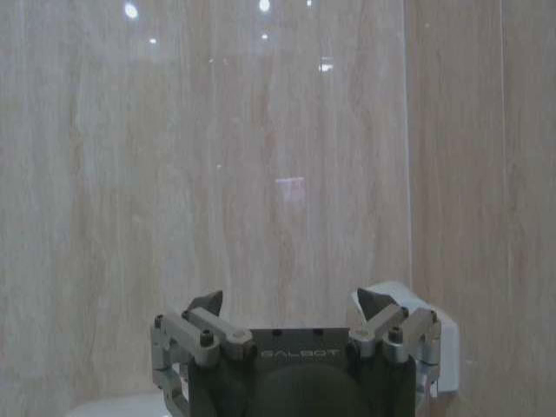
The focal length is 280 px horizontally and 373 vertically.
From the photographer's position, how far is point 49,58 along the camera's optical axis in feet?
1.864

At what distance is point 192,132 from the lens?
56.7 cm

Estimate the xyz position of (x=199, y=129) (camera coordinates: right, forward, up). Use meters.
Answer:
(-0.166, 0.568, 0.128)

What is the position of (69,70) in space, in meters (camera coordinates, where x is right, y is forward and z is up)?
(-0.431, 0.566, 0.218)

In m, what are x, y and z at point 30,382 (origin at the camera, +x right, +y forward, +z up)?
(-0.506, 0.562, -0.257)

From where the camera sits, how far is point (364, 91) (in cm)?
57.6

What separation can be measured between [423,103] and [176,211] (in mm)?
504

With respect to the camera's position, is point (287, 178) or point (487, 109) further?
point (287, 178)

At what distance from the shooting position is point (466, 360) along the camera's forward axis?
42.5 centimetres

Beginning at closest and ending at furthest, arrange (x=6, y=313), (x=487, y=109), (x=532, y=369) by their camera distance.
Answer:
(x=532, y=369), (x=487, y=109), (x=6, y=313)

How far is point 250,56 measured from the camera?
0.569 metres

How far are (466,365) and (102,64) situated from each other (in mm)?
777

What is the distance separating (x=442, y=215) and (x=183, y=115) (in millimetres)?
505

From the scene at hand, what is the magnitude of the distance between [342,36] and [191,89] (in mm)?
320

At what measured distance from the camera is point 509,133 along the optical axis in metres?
0.338

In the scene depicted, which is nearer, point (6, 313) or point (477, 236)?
point (477, 236)

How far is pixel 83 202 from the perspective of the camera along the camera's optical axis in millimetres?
564

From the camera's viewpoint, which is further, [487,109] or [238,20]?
[238,20]

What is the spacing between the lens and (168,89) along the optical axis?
1.857 feet

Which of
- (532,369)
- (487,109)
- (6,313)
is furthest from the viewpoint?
(6,313)

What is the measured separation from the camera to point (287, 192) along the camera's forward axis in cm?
57.4

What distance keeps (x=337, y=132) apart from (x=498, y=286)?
334mm

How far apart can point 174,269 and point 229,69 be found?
12.86 inches
